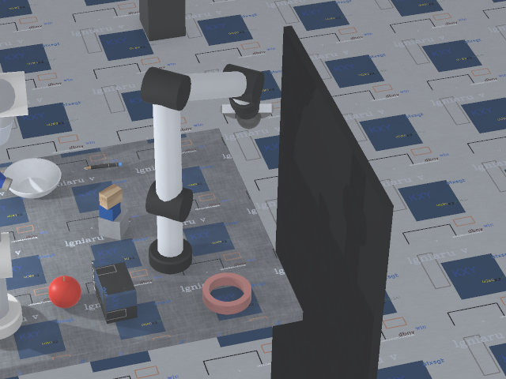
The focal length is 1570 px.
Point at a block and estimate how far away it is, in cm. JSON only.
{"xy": [110, 212], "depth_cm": 339.1}
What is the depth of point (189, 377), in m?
4.40
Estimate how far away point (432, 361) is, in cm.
446.6
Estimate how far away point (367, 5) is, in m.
5.90
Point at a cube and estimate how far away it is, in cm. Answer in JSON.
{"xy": [115, 227], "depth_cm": 341.5}
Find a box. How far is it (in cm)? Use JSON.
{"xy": [115, 289], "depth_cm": 320.6}
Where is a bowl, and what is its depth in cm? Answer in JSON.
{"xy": [33, 177], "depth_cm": 359.1}
